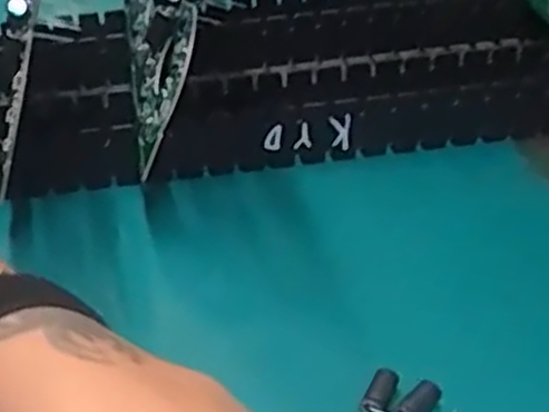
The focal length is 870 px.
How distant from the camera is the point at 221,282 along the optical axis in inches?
15.43

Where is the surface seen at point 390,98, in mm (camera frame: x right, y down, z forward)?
(55, -51, 420)

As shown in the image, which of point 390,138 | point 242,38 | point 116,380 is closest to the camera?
point 116,380

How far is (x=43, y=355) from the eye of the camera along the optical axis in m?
0.203

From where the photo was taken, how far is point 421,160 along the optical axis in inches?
17.17

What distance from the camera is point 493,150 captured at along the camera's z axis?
0.437m

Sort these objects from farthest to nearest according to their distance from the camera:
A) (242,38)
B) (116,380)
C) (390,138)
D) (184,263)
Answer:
(242,38) > (390,138) > (184,263) > (116,380)

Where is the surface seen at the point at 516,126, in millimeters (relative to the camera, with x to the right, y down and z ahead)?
(120, -40, 446)

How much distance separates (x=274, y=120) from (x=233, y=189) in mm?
38

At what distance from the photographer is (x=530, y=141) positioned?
44.5 cm

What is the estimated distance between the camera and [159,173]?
1.383ft

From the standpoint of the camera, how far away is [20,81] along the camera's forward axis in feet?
1.110

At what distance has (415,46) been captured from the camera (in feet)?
1.616

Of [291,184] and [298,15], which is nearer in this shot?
[291,184]

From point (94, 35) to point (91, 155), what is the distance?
94 mm

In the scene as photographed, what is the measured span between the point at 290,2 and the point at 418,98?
0.432 ft

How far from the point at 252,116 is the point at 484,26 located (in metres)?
0.173

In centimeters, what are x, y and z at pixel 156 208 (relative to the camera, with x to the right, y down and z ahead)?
(-5.6, 0.1, 40.8)

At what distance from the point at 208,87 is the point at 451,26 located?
154mm

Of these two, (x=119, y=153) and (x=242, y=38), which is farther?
(x=242, y=38)

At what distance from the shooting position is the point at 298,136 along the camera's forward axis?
0.420 meters

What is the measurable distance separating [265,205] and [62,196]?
3.91 inches
